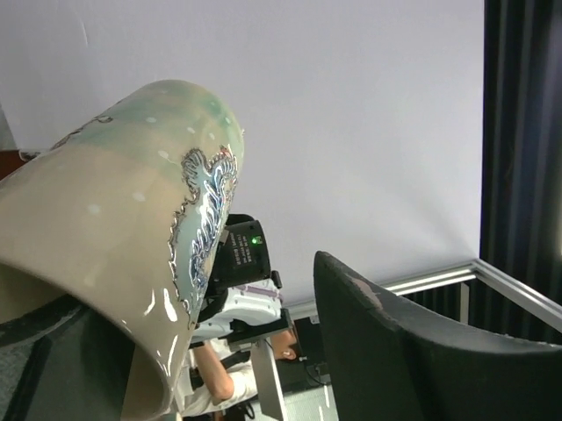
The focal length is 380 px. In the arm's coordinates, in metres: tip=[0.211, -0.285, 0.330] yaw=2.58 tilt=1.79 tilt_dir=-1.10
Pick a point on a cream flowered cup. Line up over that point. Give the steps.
Cream flowered cup: at (96, 227)
Where the gripper would land: (212, 263)
Gap right in the picture: about -0.016 m
Gap up in the picture: about -0.046 m (measured in the arm's xy plane; from this camera angle, the point appears above the landing spot)
Picture right, in the arm's axes = (cos(yaw), sin(yaw)) = (cos(2.58), sin(2.58)) = (-0.846, 0.533)
Picture up, in the arm's axes = (-sin(yaw), cos(yaw)) = (-0.533, -0.846)
Move = gap right * picture right + gap up * picture up = -0.016 * (-0.846, 0.533) + (-0.046) * (-0.533, -0.846) = (0.038, 0.030) m
New position = tip + move = (0.211, -0.285) + (0.038, 0.030) = (0.249, -0.255) m
Length of the move = sqrt(0.038^2 + 0.030^2) = 0.048 m
Lined up before the move (within 0.02 m)? 0.048 >= 0.02, so no
